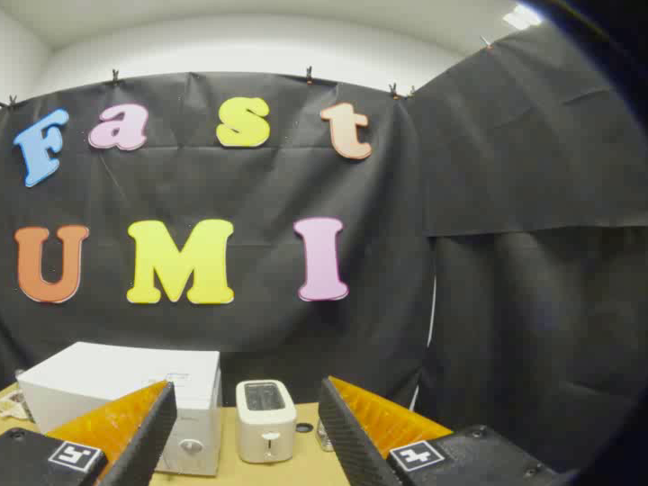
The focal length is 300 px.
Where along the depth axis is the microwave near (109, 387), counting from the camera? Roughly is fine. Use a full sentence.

The depth of the microwave near (109, 387) is 36 cm.

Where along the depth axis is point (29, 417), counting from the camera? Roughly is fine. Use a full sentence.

The depth of point (29, 417) is 29 cm.

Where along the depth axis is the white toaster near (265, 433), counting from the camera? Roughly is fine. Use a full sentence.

The depth of the white toaster near (265, 433) is 47 cm.

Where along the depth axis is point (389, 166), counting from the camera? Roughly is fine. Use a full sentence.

The depth of point (389, 166) is 108 cm.

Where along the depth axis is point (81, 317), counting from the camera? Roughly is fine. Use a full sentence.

The depth of point (81, 317) is 65 cm.

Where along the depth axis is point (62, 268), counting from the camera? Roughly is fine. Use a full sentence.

The depth of point (62, 268) is 65 cm.

